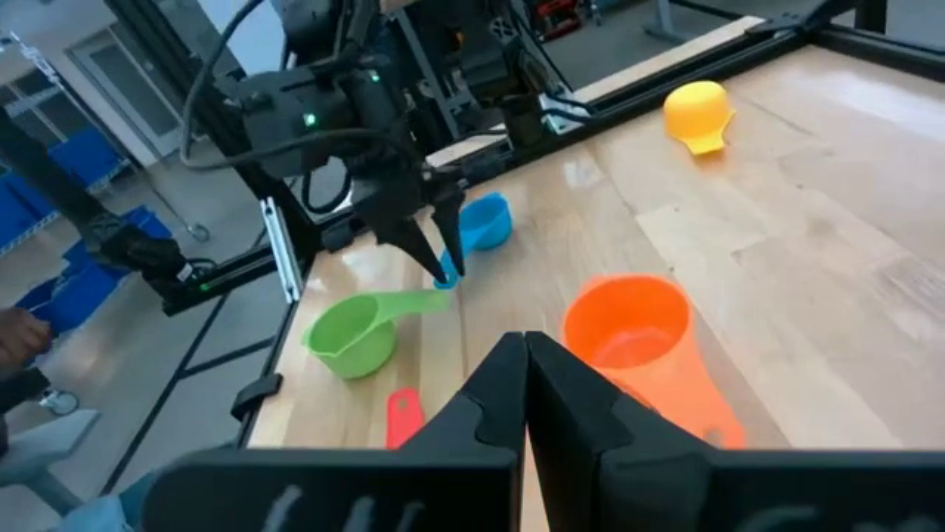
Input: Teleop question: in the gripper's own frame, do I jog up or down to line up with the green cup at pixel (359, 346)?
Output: down
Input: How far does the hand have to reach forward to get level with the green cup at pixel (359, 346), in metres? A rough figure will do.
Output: 0.28 metres
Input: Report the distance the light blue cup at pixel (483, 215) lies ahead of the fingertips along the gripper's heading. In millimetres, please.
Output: 432 millimetres
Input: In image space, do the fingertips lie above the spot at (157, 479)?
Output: yep
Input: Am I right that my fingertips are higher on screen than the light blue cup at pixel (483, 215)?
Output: nope
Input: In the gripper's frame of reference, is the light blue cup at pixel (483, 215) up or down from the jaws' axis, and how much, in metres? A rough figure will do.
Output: down by 0.08 metres
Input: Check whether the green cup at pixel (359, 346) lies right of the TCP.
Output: nope
